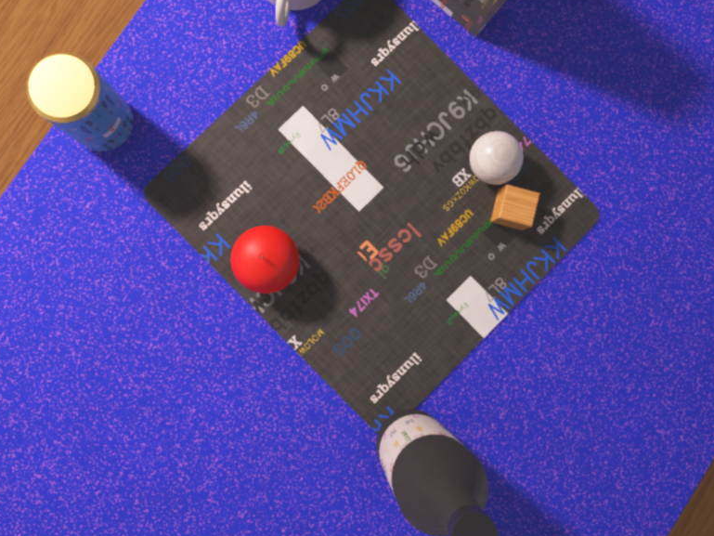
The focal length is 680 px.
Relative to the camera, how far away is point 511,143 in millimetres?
713

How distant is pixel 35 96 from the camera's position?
0.620 meters

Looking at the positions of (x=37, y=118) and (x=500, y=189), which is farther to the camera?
(x=37, y=118)

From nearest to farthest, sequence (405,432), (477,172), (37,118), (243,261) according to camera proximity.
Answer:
(405,432) → (243,261) → (477,172) → (37,118)

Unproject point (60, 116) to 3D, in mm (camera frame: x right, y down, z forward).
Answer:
(-269, -138, 620)

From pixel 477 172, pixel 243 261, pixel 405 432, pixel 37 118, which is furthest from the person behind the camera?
pixel 37 118

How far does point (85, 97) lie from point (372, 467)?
47.2 centimetres

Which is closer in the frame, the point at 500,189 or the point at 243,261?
the point at 243,261

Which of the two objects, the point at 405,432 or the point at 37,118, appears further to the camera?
the point at 37,118

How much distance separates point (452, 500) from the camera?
47.8cm

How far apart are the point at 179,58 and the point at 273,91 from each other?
10.9 centimetres

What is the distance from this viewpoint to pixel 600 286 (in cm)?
76.6

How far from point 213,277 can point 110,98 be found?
0.683 feet

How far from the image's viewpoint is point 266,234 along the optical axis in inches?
27.06

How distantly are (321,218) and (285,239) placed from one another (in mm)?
70

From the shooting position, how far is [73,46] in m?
1.537

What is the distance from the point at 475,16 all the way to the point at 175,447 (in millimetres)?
564

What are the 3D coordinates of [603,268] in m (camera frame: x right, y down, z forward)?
(0.279, 0.001, 0.767)

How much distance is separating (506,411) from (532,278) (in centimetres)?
15.1

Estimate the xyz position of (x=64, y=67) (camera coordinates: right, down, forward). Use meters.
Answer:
(-0.267, -0.183, 0.623)

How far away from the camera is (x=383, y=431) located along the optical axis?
0.708 meters

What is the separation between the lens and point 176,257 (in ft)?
2.426

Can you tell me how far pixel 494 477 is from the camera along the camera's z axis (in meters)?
0.746
